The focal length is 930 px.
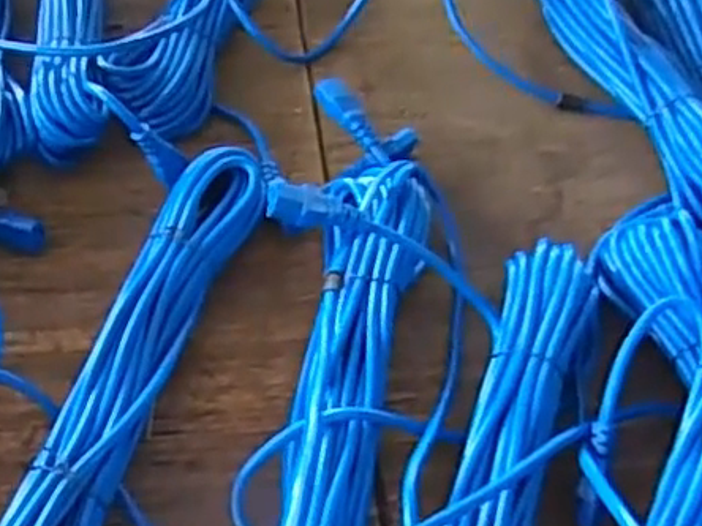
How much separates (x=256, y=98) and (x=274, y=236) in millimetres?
141

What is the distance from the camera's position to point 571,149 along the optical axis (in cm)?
75.6

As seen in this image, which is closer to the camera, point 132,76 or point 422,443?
point 422,443

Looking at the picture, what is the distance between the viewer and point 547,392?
1.922 feet

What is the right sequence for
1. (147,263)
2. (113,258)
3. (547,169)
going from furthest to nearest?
(547,169)
(113,258)
(147,263)

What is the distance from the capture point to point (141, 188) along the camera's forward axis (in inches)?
26.58

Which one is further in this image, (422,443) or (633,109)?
(633,109)

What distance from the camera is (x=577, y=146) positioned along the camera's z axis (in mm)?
758

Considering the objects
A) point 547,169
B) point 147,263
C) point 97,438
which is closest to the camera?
point 97,438

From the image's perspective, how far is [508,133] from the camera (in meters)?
0.757

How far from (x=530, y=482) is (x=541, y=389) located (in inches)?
2.25

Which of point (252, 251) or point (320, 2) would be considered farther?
point (320, 2)

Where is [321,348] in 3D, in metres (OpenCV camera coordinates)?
(-0.019, 0.052, 0.575)

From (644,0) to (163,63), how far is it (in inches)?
17.05

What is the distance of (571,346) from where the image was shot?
2.003 feet

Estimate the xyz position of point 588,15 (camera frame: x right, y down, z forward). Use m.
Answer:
(0.192, -0.203, 0.784)

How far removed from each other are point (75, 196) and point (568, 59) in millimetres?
430

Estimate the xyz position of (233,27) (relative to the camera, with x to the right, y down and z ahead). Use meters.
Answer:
(-0.095, -0.191, 0.740)

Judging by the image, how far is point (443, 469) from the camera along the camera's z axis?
0.573 metres

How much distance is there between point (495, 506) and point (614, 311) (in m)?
0.177

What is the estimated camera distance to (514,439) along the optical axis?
0.566m

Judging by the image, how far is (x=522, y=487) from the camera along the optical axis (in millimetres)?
558

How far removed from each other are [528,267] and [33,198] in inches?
13.98
